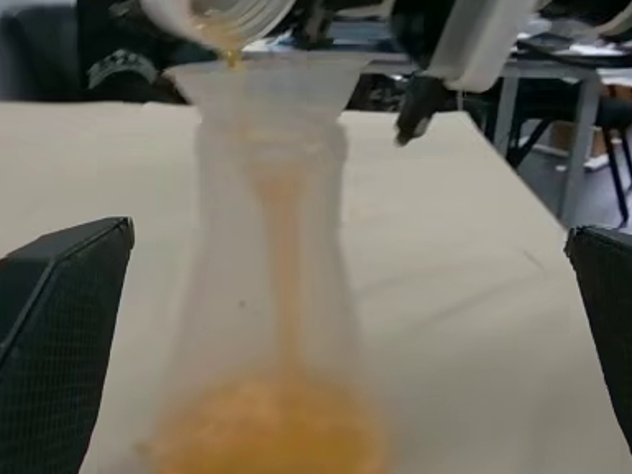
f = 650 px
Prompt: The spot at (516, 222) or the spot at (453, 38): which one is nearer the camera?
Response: the spot at (453, 38)

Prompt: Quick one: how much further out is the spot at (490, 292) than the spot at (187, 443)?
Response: 14.0 cm

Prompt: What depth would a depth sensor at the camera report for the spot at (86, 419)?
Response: 7.9 cm

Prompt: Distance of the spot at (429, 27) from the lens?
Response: 20.5 cm

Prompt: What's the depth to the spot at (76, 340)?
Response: 7.6 cm

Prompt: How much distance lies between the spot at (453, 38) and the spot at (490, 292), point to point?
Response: 21.4 cm

